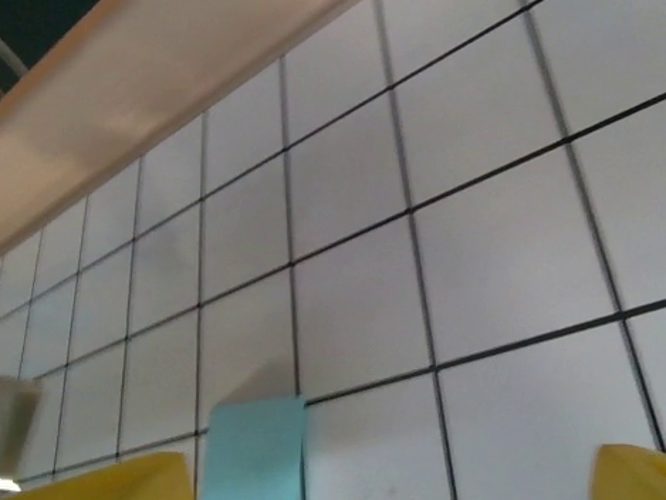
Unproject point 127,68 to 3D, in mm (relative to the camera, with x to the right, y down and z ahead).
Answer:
(-191, -168, 543)

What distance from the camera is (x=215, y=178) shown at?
1.628 ft

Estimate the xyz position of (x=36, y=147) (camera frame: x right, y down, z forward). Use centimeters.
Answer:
(-31.9, -11.0, 63.1)

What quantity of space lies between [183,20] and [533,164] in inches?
13.49

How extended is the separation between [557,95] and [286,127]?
0.220 metres

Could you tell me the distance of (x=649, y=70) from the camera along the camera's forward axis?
0.900 ft

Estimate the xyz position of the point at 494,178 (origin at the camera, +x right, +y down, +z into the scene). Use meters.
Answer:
(0.092, -0.041, 0.313)

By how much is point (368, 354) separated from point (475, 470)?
93 millimetres

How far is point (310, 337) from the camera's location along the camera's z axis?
0.365 m

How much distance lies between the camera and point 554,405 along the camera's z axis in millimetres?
252

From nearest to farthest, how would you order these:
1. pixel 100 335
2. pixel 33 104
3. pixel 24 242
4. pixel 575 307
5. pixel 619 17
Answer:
1. pixel 575 307
2. pixel 619 17
3. pixel 100 335
4. pixel 33 104
5. pixel 24 242

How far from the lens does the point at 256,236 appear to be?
43.4cm

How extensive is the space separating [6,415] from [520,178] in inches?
10.35

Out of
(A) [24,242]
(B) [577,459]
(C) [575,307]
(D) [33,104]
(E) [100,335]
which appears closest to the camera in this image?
(B) [577,459]

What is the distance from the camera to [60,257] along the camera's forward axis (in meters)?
0.646

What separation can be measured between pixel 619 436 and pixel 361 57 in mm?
311

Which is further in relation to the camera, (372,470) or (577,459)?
(372,470)

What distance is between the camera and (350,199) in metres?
0.382

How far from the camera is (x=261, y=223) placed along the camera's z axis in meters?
0.435

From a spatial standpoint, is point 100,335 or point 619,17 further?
point 100,335

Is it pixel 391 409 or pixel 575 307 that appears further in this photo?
pixel 391 409

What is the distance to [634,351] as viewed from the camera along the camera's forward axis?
23.8 cm

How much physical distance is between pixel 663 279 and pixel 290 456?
23.4cm
